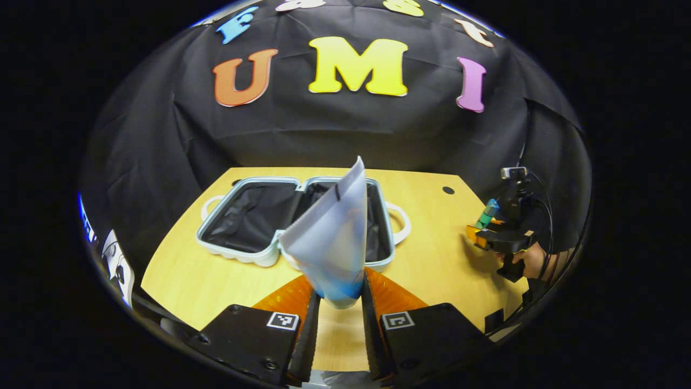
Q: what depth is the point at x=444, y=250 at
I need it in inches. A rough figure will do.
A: About 14 inches.
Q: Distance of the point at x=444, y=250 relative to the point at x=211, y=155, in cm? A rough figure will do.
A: Roughly 103 centimeters in a straight line.
